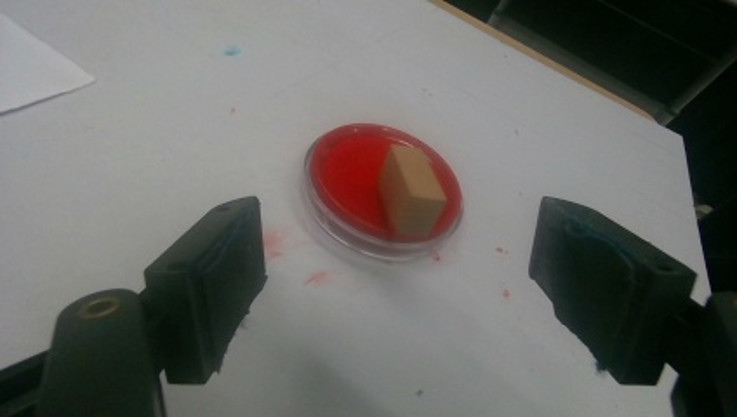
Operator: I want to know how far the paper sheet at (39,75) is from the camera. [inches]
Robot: Close to 7.0 in.
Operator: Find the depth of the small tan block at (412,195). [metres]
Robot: It's roughly 0.141 m from the lens.
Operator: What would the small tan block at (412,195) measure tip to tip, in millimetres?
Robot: Looks like 40 mm.
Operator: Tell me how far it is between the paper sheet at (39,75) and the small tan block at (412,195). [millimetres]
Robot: I get 185 mm.
